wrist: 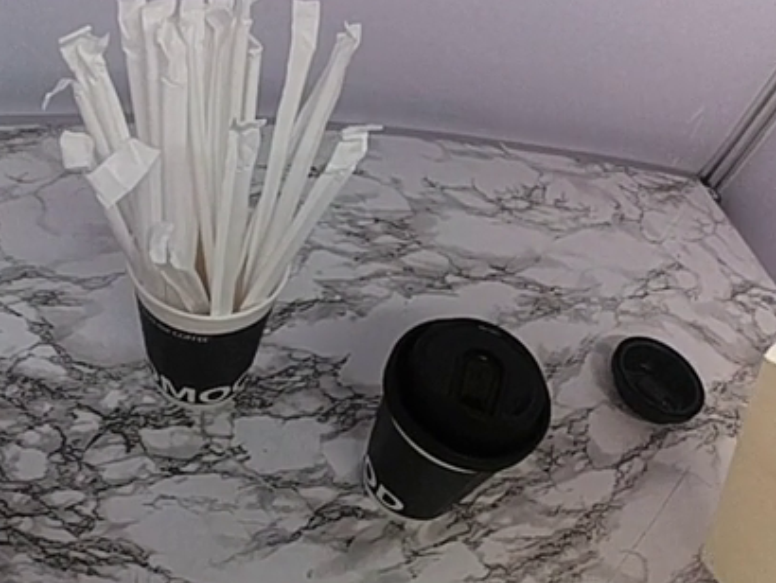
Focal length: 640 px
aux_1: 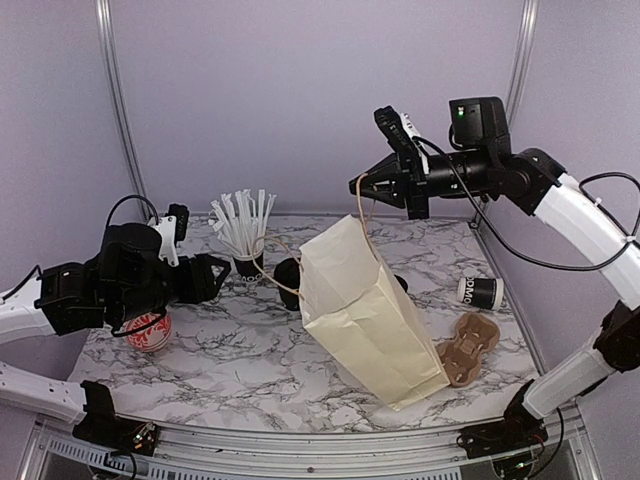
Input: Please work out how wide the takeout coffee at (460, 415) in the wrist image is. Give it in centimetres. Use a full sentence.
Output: The width of the takeout coffee at (460, 415) in the wrist image is 8.1cm.
